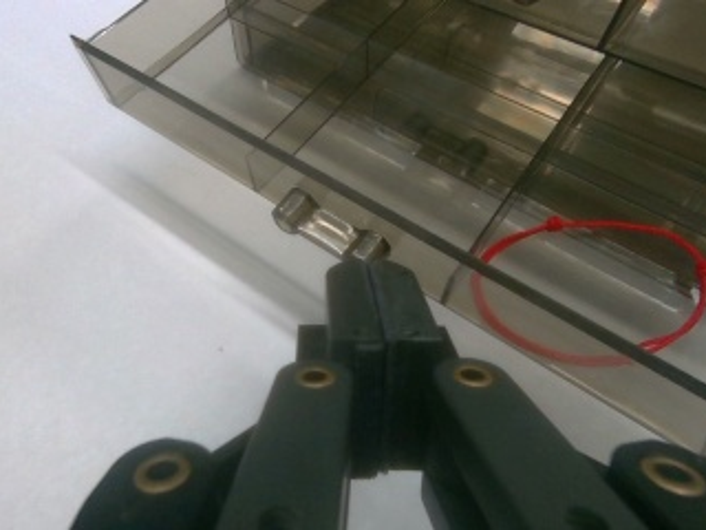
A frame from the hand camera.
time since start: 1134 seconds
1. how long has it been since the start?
it's been 1134 seconds.
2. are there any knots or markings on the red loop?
yeah, it's a thin cord with a small knot visible at the top.
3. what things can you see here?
there's a black gripper, a clear smoky plastic container with dividers, and a red cord loop on a white surface.
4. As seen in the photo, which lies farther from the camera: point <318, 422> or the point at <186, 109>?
the point at <186, 109>
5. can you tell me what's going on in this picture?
a black gripper with its jaws closed is right by the front of a see-through, smoky plastic container with compartments. a thin red cord loop is inside the container, which sits on a plain white surface.
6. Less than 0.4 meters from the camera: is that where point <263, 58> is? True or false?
true
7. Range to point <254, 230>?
0.193 meters
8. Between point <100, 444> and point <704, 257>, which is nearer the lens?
point <100, 444>
